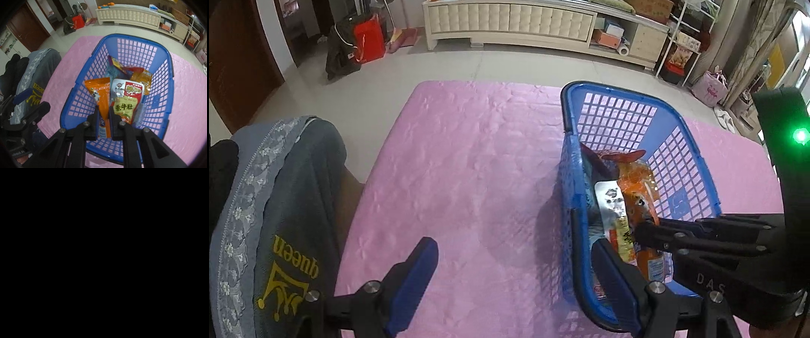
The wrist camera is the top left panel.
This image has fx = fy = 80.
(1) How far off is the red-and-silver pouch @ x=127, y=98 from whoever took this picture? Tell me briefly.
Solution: Roughly 0.162 meters from the viewpoint.
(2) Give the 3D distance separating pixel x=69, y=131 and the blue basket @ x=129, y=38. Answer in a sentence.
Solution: My estimate is 0.210 meters.
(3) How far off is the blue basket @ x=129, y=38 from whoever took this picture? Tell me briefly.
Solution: Estimated at 0.158 meters.
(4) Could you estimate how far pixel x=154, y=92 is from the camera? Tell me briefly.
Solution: Roughly 0.155 meters from the viewpoint.
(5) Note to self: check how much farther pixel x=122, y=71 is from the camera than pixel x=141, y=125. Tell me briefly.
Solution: Roughly 0.038 meters.
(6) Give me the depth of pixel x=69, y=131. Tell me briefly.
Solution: 0.063 meters or so.
